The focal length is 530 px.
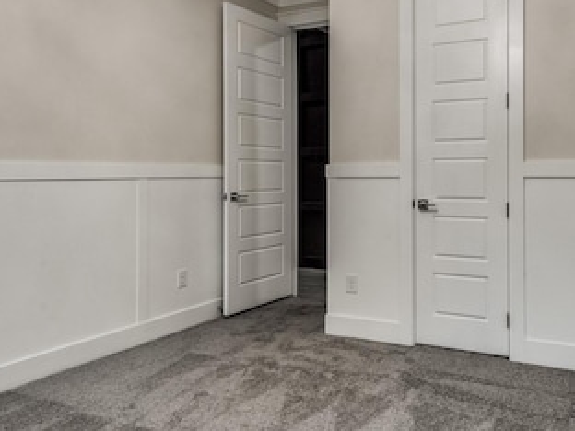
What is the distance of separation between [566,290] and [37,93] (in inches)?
124

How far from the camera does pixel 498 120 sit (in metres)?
2.99

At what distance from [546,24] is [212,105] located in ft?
8.35

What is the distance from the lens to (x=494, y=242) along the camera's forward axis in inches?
121

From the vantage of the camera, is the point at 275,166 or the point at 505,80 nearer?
the point at 505,80

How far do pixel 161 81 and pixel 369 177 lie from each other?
5.27 ft

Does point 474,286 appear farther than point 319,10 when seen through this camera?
No

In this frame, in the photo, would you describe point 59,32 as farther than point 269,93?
No

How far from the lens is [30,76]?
317cm

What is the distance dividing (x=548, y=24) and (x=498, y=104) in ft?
1.76

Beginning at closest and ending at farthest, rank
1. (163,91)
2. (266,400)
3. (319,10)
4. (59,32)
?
(266,400) < (59,32) < (163,91) < (319,10)

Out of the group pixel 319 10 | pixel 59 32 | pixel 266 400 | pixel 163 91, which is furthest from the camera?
pixel 319 10

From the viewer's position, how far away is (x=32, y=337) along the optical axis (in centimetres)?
326

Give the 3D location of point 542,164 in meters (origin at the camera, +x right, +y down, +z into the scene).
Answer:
(1.48, -0.29, 2.84)

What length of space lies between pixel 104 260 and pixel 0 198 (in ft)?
2.35

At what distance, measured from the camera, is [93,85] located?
3465mm

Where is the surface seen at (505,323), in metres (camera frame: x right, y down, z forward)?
(1.31, 0.65, 3.06)

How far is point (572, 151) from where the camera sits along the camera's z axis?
9.02 ft

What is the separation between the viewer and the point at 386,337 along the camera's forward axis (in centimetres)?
352

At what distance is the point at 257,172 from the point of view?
177 inches

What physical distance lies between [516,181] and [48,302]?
2740 mm

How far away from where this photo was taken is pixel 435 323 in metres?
3.33

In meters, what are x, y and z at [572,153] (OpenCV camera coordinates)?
(1.62, -0.34, 2.75)
